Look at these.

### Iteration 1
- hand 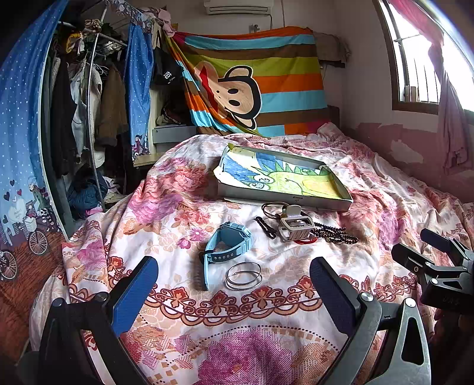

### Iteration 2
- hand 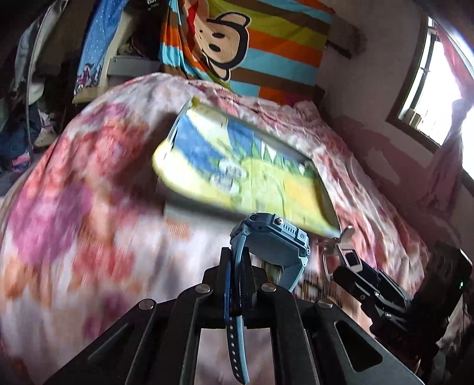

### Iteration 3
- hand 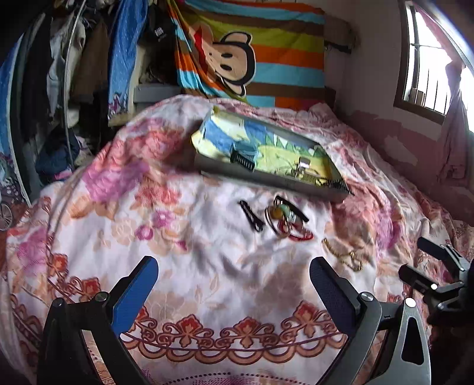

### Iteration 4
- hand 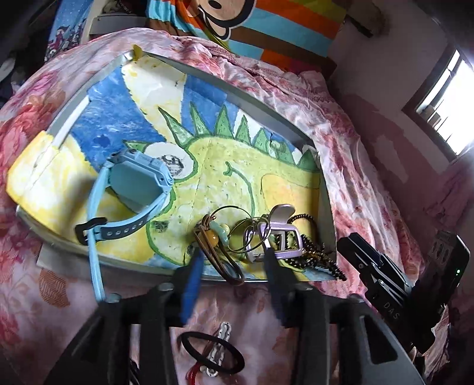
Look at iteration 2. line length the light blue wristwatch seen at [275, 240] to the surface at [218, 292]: 5.2 cm
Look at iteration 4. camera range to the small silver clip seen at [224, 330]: 14.2 cm

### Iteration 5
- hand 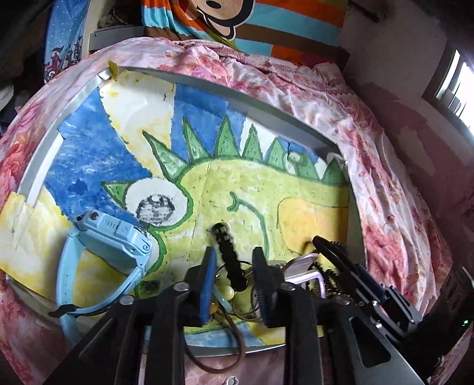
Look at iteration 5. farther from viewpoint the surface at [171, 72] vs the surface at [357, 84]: the surface at [357, 84]
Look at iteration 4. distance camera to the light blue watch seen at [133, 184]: 11.7 cm

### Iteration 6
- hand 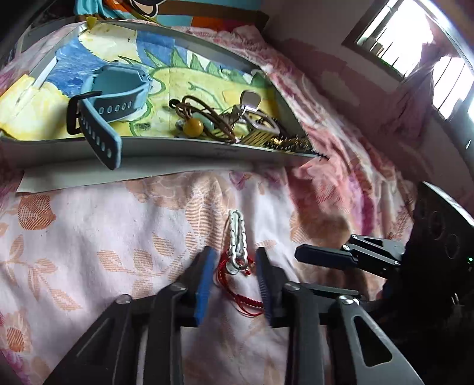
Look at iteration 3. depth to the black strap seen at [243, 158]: 29.0 cm
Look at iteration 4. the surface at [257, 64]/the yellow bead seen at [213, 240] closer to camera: the yellow bead seen at [213, 240]
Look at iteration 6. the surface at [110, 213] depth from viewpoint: 9.1 cm
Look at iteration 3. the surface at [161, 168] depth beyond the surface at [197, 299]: 15.6 cm
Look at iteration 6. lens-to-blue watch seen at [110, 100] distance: 7.6 cm
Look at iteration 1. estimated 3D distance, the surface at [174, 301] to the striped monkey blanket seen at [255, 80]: 185.8 cm
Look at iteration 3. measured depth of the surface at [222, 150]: 37.3 cm
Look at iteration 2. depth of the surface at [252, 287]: 7.9 cm
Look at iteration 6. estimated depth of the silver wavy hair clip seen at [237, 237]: 14.4 cm
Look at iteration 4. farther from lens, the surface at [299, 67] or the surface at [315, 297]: the surface at [299, 67]
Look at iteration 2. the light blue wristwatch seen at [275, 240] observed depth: 11.1 cm
